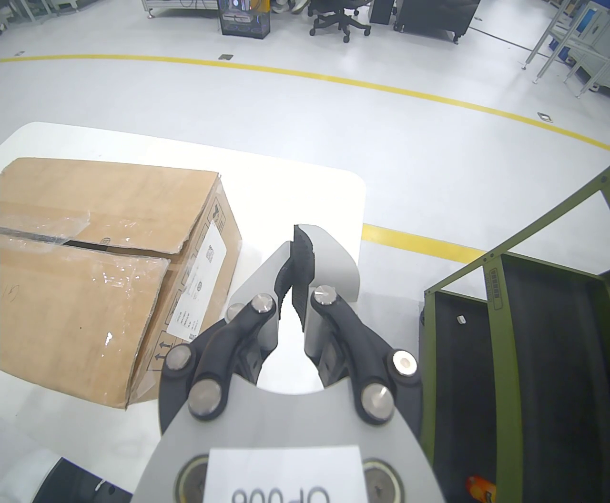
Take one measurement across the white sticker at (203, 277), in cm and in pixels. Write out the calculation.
True span ≈ 12.8 cm
Opposite edges: (180, 337), (220, 236)
Apparent span = √((220 − 180)² + (337 − 236)²) = 109 px
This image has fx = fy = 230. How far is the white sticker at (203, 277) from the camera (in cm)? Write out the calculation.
Depth = focal length × true span / apparent span = 230 × 12.8 / 109 = 27.0 cm
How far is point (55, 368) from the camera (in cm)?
17.6
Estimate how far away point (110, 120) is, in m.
1.575
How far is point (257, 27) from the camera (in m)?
2.164
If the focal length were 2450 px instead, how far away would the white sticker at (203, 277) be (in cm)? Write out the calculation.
Depth = focal length × true span / apparent span = 2450 × 12.8 / 109 = 287.7 cm
